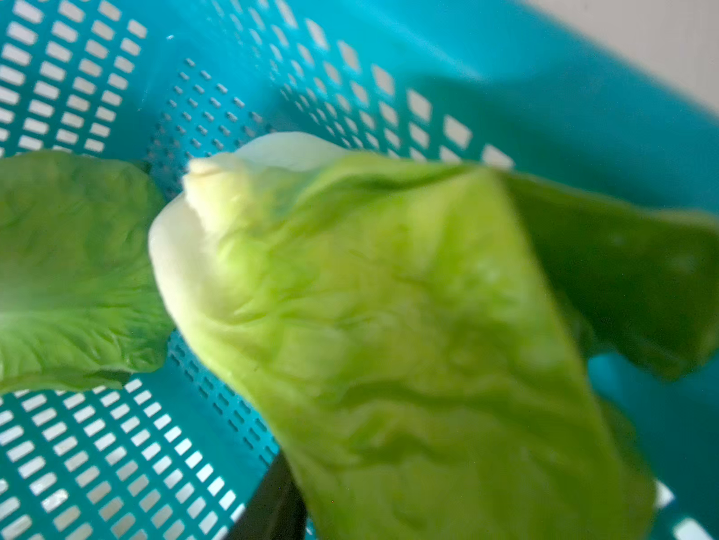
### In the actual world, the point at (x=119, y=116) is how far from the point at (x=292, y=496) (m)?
0.248 m

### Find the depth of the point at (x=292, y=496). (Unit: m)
0.069 m

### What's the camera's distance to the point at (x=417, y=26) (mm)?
62 mm

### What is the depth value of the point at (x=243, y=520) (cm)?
6.1 cm

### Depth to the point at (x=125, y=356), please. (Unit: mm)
189 mm

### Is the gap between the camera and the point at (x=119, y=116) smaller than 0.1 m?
no

